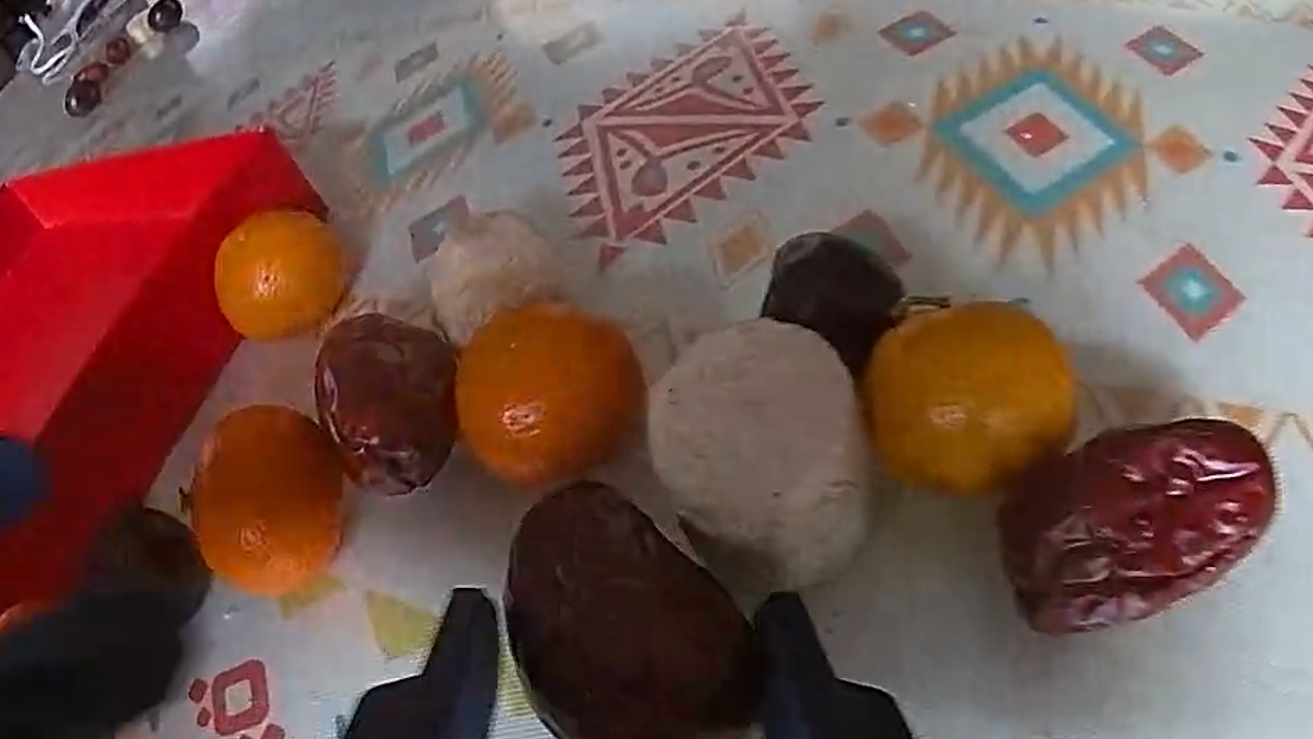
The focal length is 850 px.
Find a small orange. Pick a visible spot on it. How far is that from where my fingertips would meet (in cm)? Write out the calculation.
Where the fingertips would meet: pixel (625, 627), depth: about 12.9 cm
Small orange: pixel (549, 390), depth: about 14.3 cm
Ahead = object depth - fingertip depth = 14.3 - 12.9 = 1.4 cm
Right of the fingertips: about -1.3 cm
Down from the fingertips: about -3.7 cm
Total distance = sqrt(ahead^2 + right^2 + down^2) = sqrt(1.4^2 + (-1.3)^2 + (-3.7)^2) = 4.2 cm
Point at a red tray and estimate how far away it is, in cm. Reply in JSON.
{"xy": [72, 327], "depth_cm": 27.5}
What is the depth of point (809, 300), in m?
0.143
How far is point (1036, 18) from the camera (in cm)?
20.4
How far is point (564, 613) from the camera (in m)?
0.110
